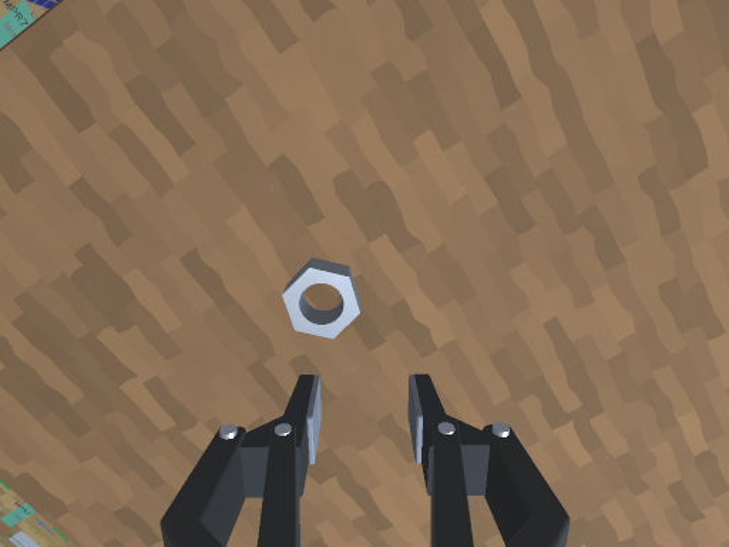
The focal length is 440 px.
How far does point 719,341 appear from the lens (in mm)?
282

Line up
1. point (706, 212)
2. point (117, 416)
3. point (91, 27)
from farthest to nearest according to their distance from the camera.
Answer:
1. point (117, 416)
2. point (706, 212)
3. point (91, 27)

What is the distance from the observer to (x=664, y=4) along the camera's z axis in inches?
8.74

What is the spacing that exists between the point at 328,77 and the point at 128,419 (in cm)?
24.7

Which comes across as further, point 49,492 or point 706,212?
point 49,492

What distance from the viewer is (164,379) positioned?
0.924 ft

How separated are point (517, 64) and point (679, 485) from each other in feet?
1.021

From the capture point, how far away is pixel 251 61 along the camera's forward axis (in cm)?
22.6

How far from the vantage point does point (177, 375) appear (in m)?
0.281

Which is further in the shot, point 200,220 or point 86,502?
point 86,502

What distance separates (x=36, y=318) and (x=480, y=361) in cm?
27.3

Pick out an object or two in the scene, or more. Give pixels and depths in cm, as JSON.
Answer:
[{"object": "nut", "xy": [316, 316], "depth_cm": 25.9}]

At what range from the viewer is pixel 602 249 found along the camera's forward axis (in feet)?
0.858

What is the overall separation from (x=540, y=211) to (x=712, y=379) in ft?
0.558

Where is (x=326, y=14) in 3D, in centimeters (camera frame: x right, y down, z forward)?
(-1.9, -12.8, 22.0)

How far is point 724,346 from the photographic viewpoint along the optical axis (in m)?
0.284

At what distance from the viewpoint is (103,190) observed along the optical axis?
24.4 centimetres

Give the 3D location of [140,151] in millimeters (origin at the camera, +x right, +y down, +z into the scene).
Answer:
(-120, -65, 238)
